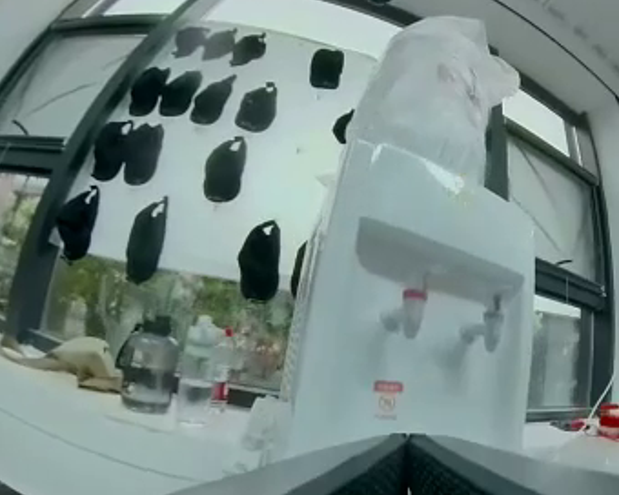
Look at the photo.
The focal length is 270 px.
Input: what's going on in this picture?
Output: a white water dispenser with plastic over its top stands by a window, with bottles on the sill and dark pouch-like items hung up behind it.
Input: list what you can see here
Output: water dispenser, plastic bag, bottles, dark hanging items, windows, gripper
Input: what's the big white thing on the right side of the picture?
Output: it's a water dispenser with two taps.
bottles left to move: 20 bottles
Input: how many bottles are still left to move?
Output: 20 bottles
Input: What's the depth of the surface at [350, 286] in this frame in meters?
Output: about 0.282 meters
